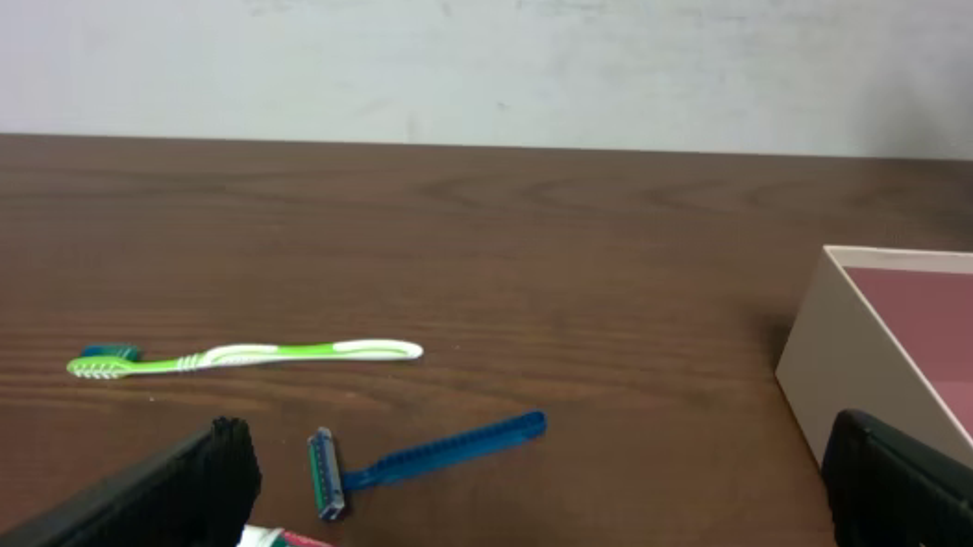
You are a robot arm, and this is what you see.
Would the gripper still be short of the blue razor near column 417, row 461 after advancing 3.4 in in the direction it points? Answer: Yes.
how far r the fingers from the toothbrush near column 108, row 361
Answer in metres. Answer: Distance is 0.331 m.
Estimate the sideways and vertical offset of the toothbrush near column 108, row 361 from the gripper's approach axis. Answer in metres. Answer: The gripper should go 0.231 m to the left and 0.137 m down.
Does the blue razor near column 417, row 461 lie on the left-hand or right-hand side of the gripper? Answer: Left for the blue razor near column 417, row 461.
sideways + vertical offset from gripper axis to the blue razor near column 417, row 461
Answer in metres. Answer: To center the blue razor near column 417, row 461 on the tool axis, the gripper moves 0.052 m to the left and 0.151 m down.
